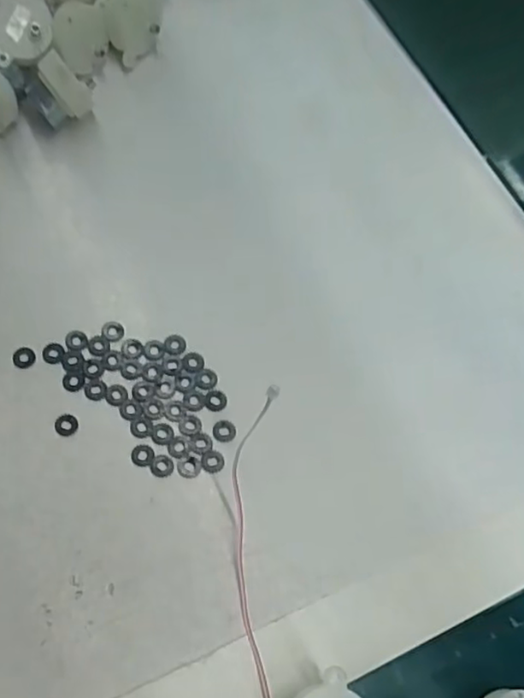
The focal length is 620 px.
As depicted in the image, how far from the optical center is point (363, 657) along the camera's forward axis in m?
0.251

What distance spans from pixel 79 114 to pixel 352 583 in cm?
27.6

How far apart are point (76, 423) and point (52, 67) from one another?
18.3 cm

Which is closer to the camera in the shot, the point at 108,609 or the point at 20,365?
the point at 108,609

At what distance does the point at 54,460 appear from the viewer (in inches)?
10.58

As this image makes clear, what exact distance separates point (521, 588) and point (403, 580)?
0.169 feet

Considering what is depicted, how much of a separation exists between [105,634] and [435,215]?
267 mm

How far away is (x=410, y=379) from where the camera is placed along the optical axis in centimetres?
31.8

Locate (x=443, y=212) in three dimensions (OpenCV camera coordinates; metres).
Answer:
(0.091, -0.066, 0.357)

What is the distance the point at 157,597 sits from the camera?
0.250 m

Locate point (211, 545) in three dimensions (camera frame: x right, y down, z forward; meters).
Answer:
(-0.023, 0.089, 0.263)

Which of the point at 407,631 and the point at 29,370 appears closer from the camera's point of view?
the point at 407,631

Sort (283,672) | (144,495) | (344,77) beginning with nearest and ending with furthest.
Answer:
(283,672), (144,495), (344,77)

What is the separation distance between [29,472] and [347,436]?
0.487 feet

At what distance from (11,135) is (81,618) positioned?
10.09 inches

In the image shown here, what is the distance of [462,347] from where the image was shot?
0.325m

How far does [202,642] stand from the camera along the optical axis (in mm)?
244

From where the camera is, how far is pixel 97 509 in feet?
0.859

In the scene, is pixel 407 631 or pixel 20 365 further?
pixel 20 365

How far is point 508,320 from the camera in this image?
13.07 inches

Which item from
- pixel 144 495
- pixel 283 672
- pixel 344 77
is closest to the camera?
pixel 283 672

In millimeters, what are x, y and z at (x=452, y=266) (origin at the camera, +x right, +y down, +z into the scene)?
(95, -37, 348)

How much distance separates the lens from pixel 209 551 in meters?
0.262
